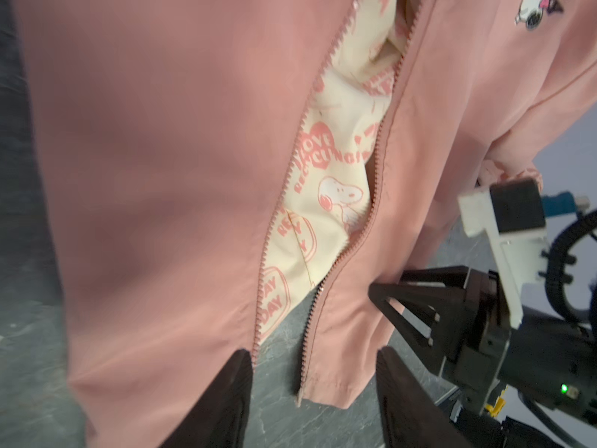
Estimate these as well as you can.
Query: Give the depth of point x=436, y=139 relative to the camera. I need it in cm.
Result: 17.8 cm.
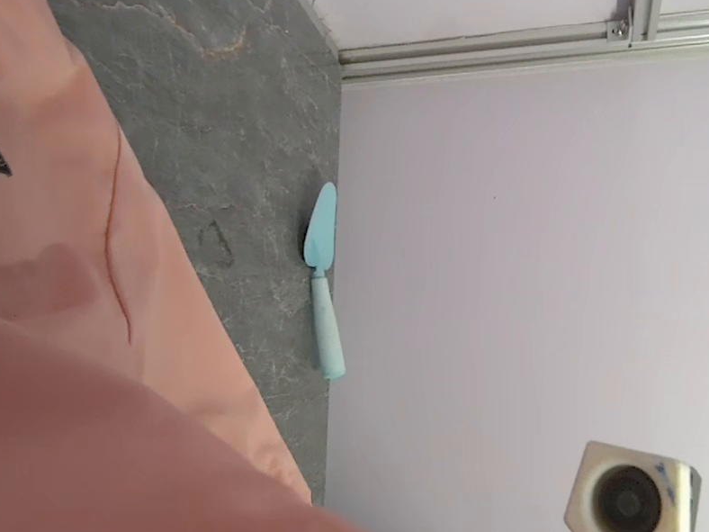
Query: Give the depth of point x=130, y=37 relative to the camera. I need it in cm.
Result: 46.4 cm.
